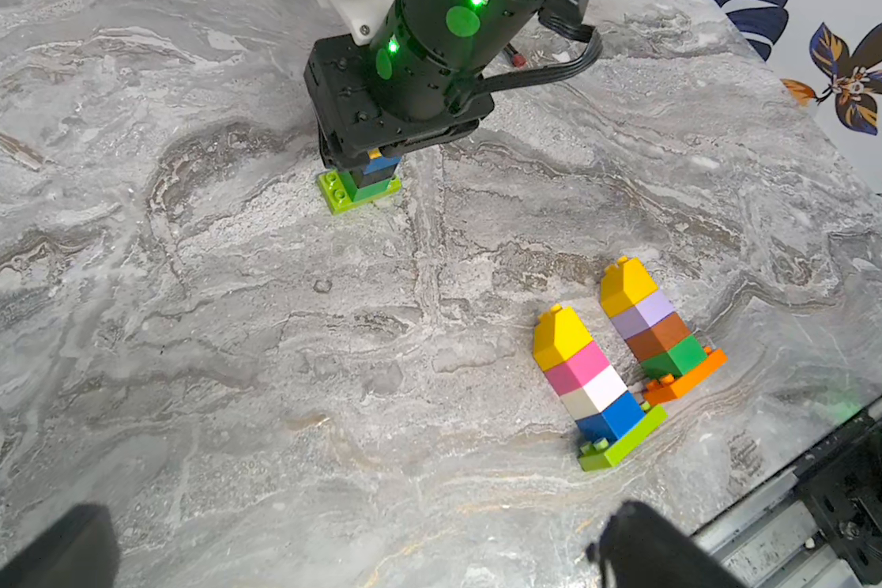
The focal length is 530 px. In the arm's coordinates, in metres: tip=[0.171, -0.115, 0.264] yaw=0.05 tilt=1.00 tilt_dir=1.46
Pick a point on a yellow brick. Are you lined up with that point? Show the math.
Yellow brick: pixel (562, 337)
Going straight down, the gripper lands at: (261, 549)
Gap right in the image ≈ 0.204 m
Gap up in the image ≈ 0.127 m
Image right, in the arm's axes = (cos(yaw), sin(yaw)) = (cos(0.05), sin(0.05)) = (0.999, 0.050)
Image up, in the arm's axes = (-sin(yaw), cos(yaw)) = (-0.050, 0.999)
Move = gap right * image right + gap up * image up = 0.204 * (0.999, 0.050) + 0.127 * (-0.050, 0.999) = (0.197, 0.137) m
Target = tip + move = (0.171, -0.115) + (0.197, 0.137) = (0.368, 0.022) m
Distance to move = sqrt(0.197^2 + 0.137^2) = 0.240 m
Lined up (within 0.02 m)? 0.240 >= 0.02, so no
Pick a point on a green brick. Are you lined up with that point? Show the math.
Green brick: pixel (672, 363)
Going straight down, the gripper lands at: (261, 549)
Gap right in the image ≈ 0.294 m
Gap up in the image ≈ 0.114 m
Image right, in the arm's axes = (cos(yaw), sin(yaw)) = (cos(0.05), sin(0.05)) = (0.999, 0.050)
Image up, in the arm's axes = (-sin(yaw), cos(yaw)) = (-0.050, 0.999)
Move = gap right * image right + gap up * image up = 0.294 * (0.999, 0.050) + 0.114 * (-0.050, 0.999) = (0.288, 0.129) m
Target = tip + move = (0.171, -0.115) + (0.288, 0.129) = (0.459, 0.014) m
Distance to move = sqrt(0.288^2 + 0.129^2) = 0.316 m
Lined up (within 0.02 m)? 0.316 >= 0.02, so no
